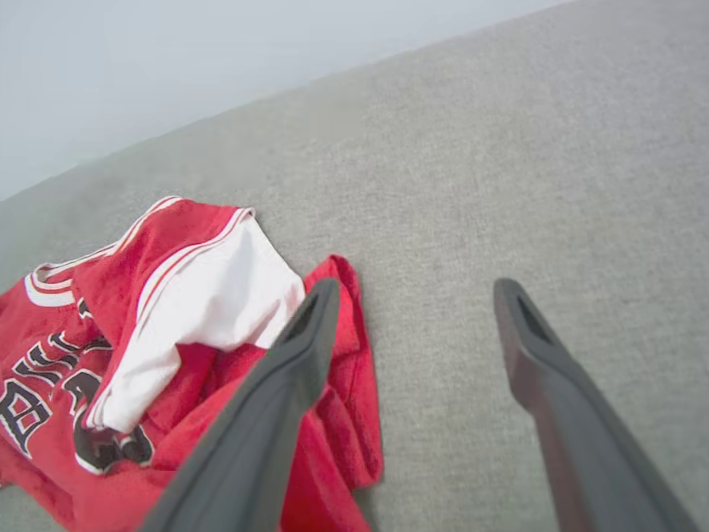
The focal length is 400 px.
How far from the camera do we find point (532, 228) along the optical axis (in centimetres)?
20.9

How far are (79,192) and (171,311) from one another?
359mm

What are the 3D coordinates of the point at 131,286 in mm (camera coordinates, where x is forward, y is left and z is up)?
(262, 137, -12)

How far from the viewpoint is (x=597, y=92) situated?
0.249m

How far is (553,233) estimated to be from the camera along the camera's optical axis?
20.2 cm

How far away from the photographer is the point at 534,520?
0.149 meters

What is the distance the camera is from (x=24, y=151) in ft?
2.524

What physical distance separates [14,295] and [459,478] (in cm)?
39.5

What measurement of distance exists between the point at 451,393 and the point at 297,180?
8.11 inches

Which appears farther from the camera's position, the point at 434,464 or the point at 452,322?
the point at 452,322

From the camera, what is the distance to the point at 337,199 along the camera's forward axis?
28.4 cm

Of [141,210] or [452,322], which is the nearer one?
[452,322]

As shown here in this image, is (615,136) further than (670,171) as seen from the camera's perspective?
Yes

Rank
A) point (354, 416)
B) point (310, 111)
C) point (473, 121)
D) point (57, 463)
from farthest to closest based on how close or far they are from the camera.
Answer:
point (310, 111), point (473, 121), point (57, 463), point (354, 416)

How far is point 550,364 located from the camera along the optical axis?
2.96 inches

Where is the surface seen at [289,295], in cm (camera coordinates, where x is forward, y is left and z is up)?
(23.9, 3.7, -1.7)

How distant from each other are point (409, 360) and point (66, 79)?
0.728 meters

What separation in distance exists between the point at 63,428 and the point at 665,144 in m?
0.386

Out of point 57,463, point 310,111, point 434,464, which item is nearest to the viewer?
point 434,464

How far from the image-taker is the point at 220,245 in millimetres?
273

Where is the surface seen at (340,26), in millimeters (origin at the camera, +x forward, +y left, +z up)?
(538, 19, 326)

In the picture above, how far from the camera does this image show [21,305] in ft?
1.148

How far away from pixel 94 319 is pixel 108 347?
0.071 feet
